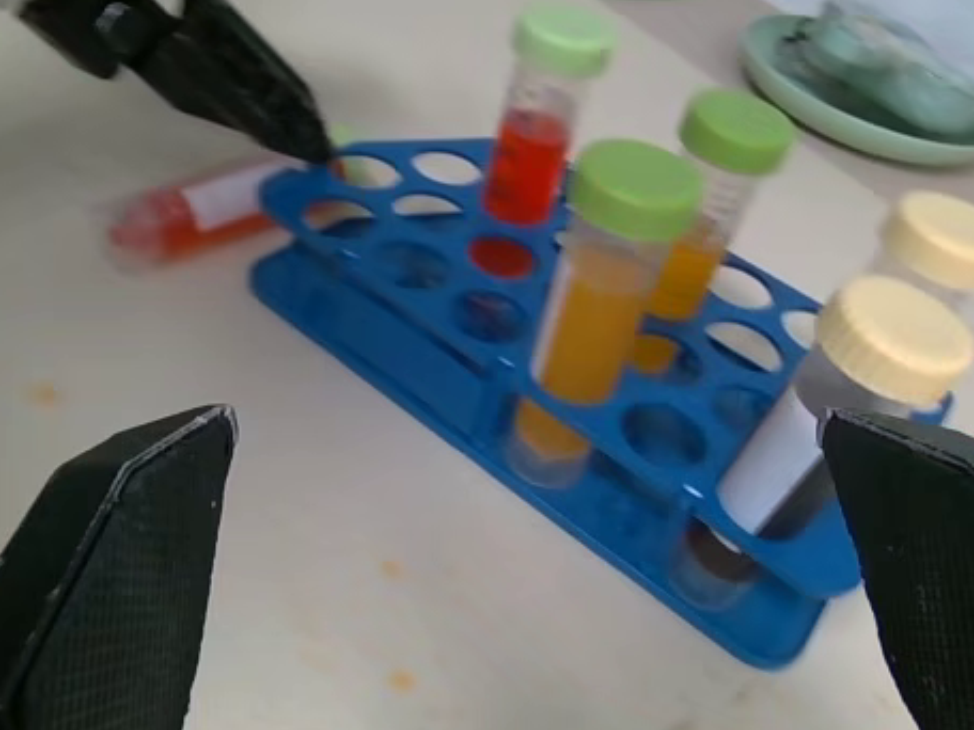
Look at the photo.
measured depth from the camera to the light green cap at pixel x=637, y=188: 22.6 centimetres
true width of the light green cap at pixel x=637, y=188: 3.5 centimetres
